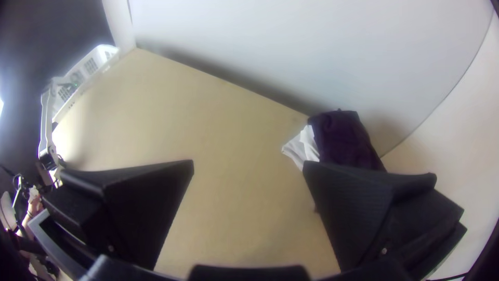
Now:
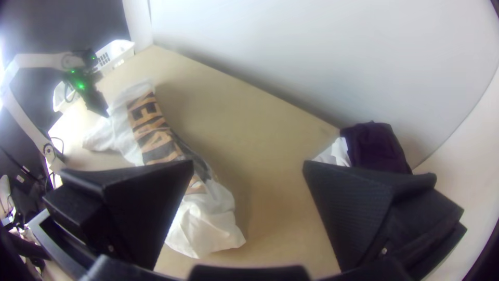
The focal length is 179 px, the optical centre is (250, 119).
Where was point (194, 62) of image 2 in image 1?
[175, 64]
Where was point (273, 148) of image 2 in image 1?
[248, 138]
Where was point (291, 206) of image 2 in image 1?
[266, 188]
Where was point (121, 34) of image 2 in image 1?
[105, 38]
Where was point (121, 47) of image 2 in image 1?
[106, 52]
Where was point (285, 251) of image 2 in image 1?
[263, 228]
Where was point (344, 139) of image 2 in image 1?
[311, 126]
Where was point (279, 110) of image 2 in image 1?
[253, 104]
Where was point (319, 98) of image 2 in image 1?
[293, 89]
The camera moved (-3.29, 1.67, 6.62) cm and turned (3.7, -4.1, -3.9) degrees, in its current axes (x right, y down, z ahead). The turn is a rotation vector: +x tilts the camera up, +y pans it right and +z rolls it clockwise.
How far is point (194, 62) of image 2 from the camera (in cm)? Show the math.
Match in image 1: (175, 64)
Lens distortion: too large to triangulate
Depth ≈ 67.7 cm
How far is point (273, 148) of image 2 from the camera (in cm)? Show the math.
Match in image 1: (248, 138)
Lens distortion: small
Without the rotation = (248, 138) rotated by (-3.7, 4.1, 3.9) degrees = (259, 150)
Parallax in x = 259 - 273 = -14 px
Pixels from centre = 259 - 250 = 9 px
Depth = (focal length · move right - pixels from centre · move ahead) / parallax = (179 · (-3.29) - 9 · 6.62) / (-14) = (-588.91 - 59.58) / (-14) = -648.49 / (-14) = 46.3 cm
